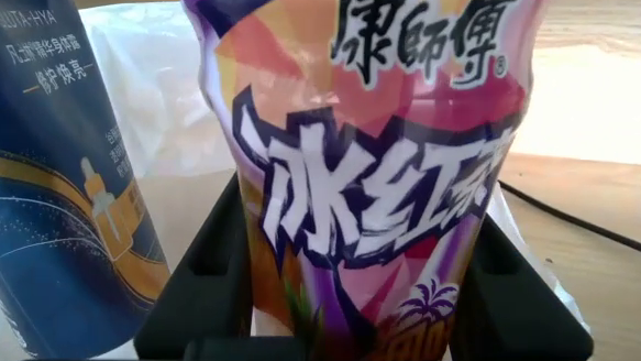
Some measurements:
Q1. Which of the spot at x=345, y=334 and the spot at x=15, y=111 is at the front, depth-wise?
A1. Of the spot at x=345, y=334 and the spot at x=15, y=111, nearest the camera position is the spot at x=345, y=334.

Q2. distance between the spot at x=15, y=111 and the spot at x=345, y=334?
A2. The segment joining the spot at x=15, y=111 and the spot at x=345, y=334 has a length of 10.8 centimeters.

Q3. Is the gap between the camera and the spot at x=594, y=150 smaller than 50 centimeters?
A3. yes

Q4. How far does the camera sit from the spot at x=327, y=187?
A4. From where the picture was taken, the spot at x=327, y=187 is about 6.5 centimeters away.

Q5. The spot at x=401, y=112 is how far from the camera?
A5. The z-distance from the camera to the spot at x=401, y=112 is 5.8 centimeters.

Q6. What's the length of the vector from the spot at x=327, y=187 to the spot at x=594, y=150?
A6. From the spot at x=327, y=187 to the spot at x=594, y=150 it is 35.5 centimeters.

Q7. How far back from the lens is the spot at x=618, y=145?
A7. The depth of the spot at x=618, y=145 is 31.5 centimeters.

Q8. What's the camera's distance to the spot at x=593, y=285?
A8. The scene depth at the spot at x=593, y=285 is 23.0 centimeters.

